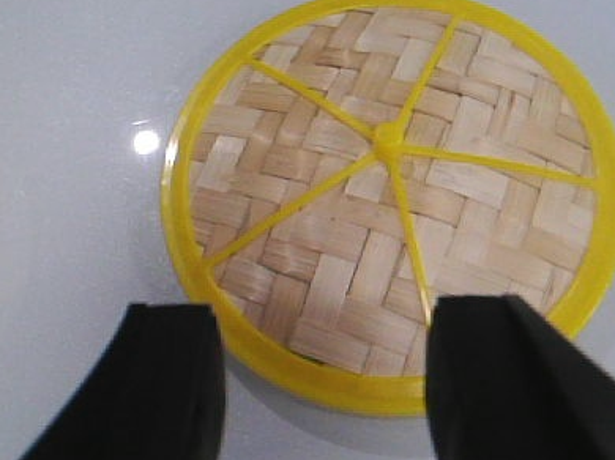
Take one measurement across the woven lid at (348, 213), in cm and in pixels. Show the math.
Physical size ≈ 21.9 cm
Edges: (189, 295), (590, 90)
Size in the image = √((590 − 189)² + (295 − 90)²) = 450 px
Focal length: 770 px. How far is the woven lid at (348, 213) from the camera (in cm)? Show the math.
Depth = focal length × physical size ÷ size in the image = 770 × 21.9 ÷ 450 = 37.5 cm
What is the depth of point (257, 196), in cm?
36.1
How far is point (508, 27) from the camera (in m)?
0.407
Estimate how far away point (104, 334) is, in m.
0.363
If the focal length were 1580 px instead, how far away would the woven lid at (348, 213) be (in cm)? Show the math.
Depth = focal length × physical size ÷ size in the image = 1580 × 21.9 ÷ 450 = 76.9 cm
